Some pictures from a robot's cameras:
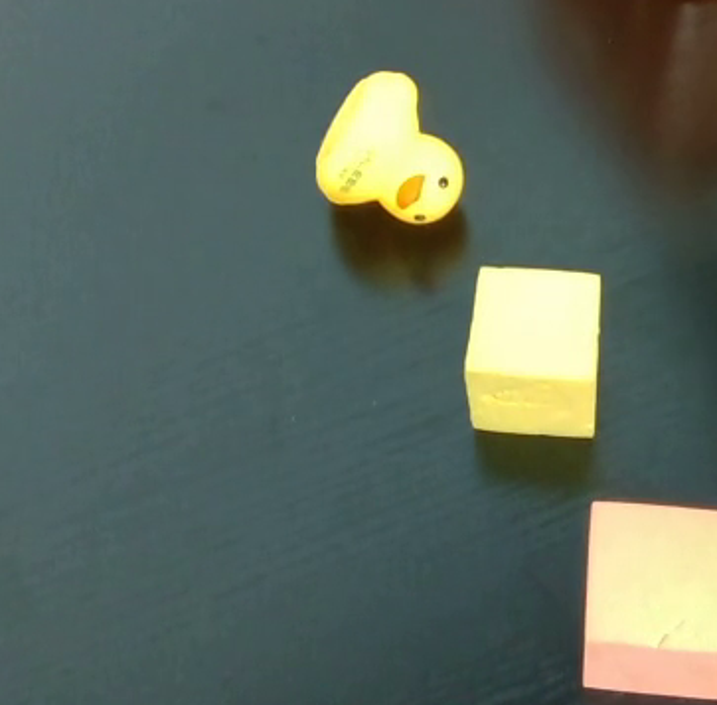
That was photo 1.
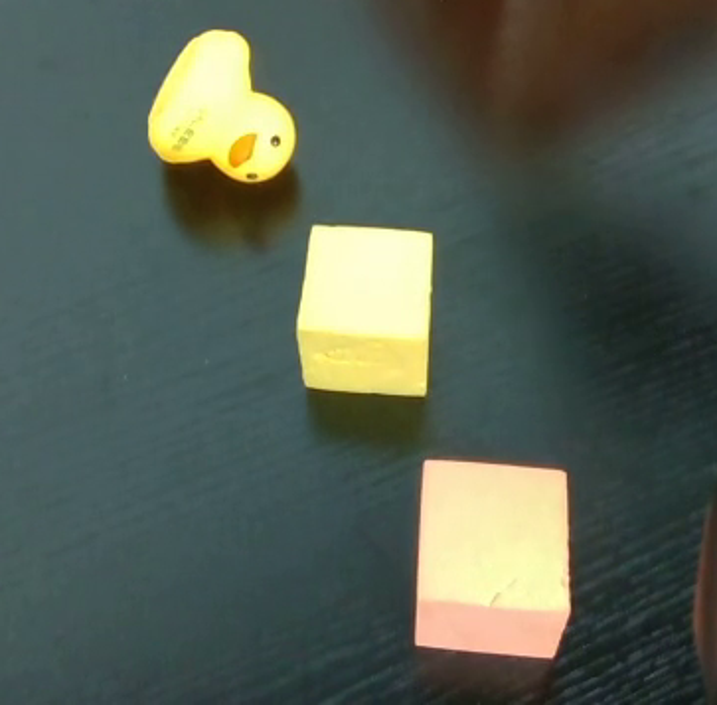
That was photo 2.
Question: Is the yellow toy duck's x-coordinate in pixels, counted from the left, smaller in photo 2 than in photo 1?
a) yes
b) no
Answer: a

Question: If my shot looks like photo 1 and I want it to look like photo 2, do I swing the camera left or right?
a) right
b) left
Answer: a

